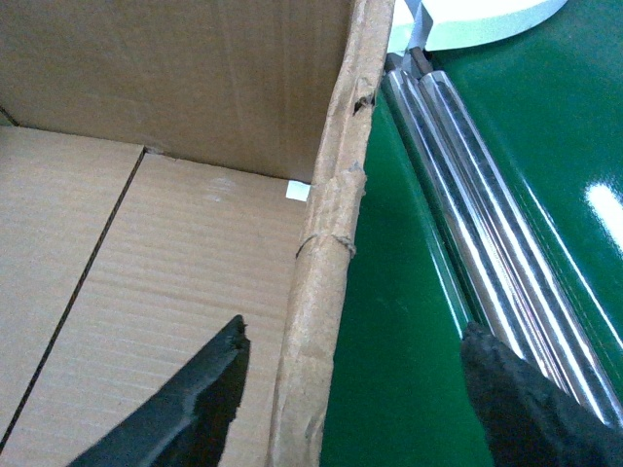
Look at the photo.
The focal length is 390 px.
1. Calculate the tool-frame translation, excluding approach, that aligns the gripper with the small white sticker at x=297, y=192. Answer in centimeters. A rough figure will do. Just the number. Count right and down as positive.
(-3, 5)
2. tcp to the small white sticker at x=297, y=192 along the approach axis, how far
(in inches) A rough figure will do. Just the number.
8
